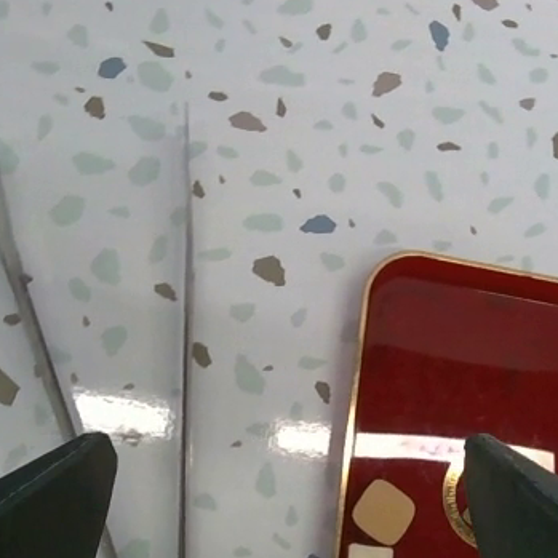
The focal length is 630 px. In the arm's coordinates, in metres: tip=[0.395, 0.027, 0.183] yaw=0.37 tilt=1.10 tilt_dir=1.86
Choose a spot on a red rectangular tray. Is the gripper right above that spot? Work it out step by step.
Red rectangular tray: at (539, 362)
Where the gripper would land: (247, 475)
Gap right in the picture ≈ 0.161 m
Gap up in the picture ≈ 0.063 m
Picture right, in the arm's axes = (cos(yaw), sin(yaw)) = (cos(0.37), sin(0.37)) = (0.932, 0.362)
Picture up, in the arm's axes = (-sin(yaw), cos(yaw)) = (-0.362, 0.932)
Move = gap right · picture right + gap up · picture up = 0.161 · (0.932, 0.362) + 0.063 · (-0.362, 0.932) = (0.127, 0.117) m
Goal = tip + move = (0.395, 0.027) + (0.127, 0.117) = (0.522, 0.144) m
Distance to move = √(0.127² + 0.117²) = 0.173 m
Lined up (within 0.02 m)? 0.173 ≥ 0.02, so no
